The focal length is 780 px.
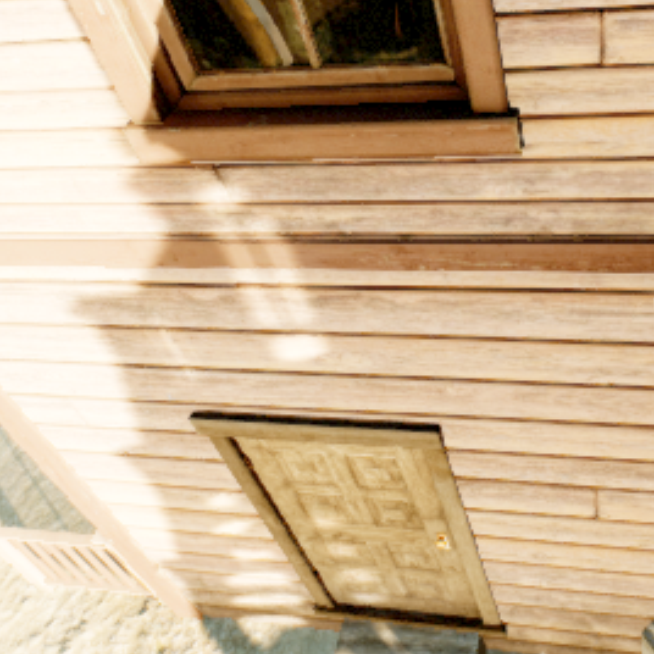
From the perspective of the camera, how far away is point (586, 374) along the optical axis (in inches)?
119

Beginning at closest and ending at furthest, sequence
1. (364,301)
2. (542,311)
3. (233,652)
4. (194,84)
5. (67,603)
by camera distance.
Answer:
1. (194,84)
2. (542,311)
3. (364,301)
4. (233,652)
5. (67,603)

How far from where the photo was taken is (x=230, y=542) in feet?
17.0

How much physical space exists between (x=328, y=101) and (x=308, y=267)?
2.39ft

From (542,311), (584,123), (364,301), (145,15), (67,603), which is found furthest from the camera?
(67,603)

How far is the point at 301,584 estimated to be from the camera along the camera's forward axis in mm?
5409

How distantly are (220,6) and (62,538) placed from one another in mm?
4416

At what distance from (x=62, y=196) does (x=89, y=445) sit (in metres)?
1.90

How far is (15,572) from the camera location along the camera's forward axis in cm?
704

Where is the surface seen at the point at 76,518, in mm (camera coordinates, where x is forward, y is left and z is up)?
(7186, 1875, -1404)

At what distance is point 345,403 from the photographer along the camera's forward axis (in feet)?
12.0

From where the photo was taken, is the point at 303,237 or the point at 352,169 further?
the point at 303,237

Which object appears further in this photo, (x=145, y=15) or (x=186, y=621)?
(x=186, y=621)

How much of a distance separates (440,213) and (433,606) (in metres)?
3.33

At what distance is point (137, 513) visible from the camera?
5.18 metres

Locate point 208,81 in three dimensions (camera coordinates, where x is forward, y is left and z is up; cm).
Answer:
(257, 38, 81)

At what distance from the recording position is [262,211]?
282 cm

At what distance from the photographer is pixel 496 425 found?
346cm

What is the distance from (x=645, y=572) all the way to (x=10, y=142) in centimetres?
355

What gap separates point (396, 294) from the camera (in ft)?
9.72

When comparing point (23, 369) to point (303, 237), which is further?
point (23, 369)

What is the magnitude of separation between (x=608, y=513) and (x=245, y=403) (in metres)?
1.78

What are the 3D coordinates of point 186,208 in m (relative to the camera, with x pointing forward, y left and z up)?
(2.93, 0.48, 0.45)
